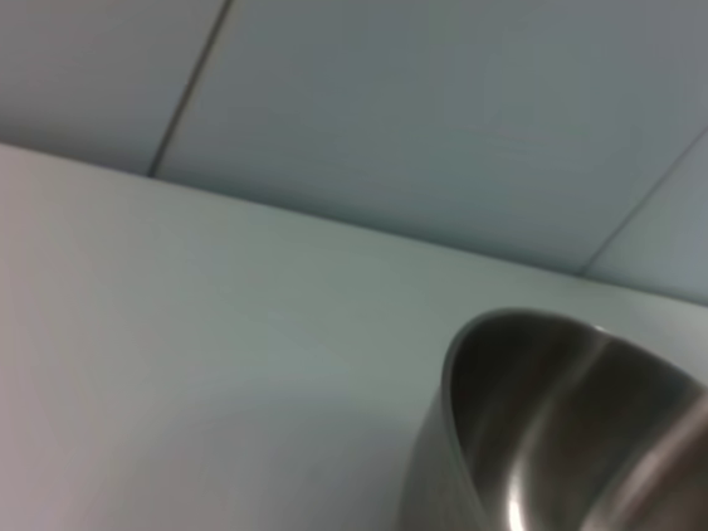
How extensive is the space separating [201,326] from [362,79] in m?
0.188

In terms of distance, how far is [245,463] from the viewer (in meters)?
0.301

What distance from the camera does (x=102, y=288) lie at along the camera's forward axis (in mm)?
338

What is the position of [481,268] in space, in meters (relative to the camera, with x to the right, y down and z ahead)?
(0.091, 0.002, 0.549)

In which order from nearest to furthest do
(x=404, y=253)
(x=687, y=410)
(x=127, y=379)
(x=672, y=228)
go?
(x=127, y=379)
(x=687, y=410)
(x=404, y=253)
(x=672, y=228)

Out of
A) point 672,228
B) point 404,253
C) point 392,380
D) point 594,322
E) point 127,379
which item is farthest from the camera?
point 672,228

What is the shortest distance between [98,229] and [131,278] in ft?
0.114

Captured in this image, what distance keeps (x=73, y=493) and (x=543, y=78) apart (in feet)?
1.262

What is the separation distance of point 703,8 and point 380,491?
15.44 inches

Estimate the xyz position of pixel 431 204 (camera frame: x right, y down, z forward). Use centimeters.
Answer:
(5.5, -4.3, 54.5)

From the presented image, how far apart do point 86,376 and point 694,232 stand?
0.574 metres

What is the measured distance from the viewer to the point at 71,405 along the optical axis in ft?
0.920

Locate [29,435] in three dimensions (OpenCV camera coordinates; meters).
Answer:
(-0.111, 0.058, 0.263)

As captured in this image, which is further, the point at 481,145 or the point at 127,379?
the point at 481,145

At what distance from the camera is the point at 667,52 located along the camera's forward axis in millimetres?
529

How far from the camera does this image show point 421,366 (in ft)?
1.358

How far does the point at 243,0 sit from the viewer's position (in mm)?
396

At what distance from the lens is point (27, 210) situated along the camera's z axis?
354mm

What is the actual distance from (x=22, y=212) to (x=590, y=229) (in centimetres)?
44.6

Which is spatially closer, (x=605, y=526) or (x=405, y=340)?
(x=605, y=526)

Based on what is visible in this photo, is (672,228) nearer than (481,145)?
No

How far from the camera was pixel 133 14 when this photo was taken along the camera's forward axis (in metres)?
0.384

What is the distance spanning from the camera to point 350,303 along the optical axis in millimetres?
427
